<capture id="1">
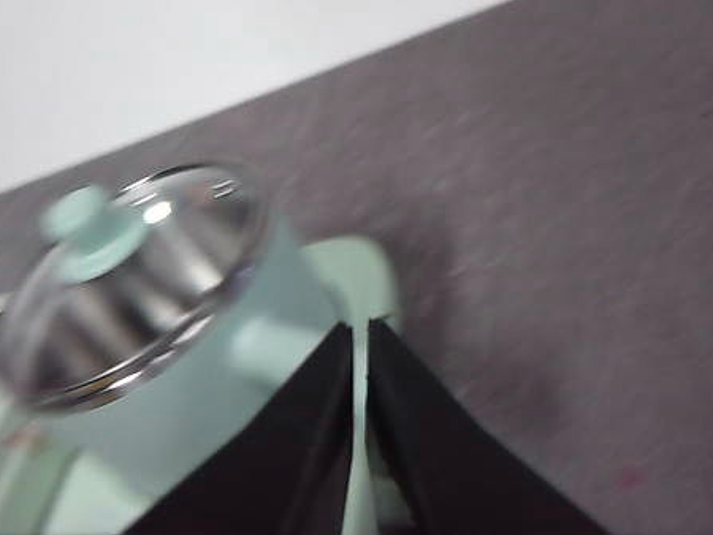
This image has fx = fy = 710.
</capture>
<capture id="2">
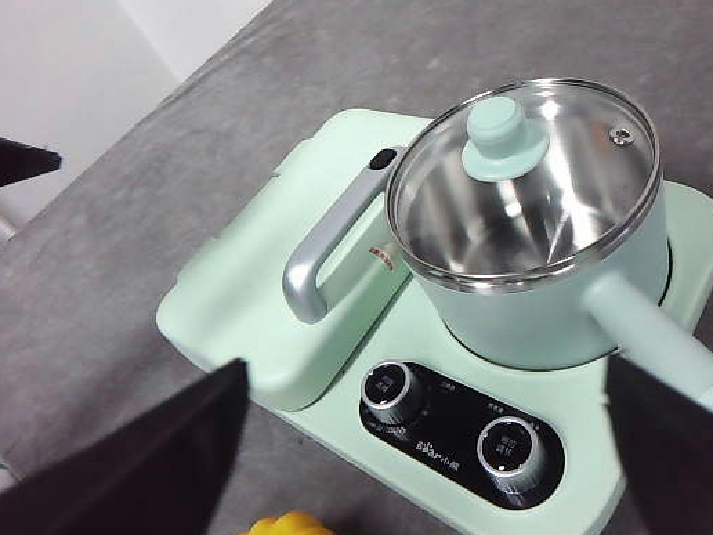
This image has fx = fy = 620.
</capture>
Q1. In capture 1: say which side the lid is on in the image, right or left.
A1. Left

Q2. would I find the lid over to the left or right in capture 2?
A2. Right

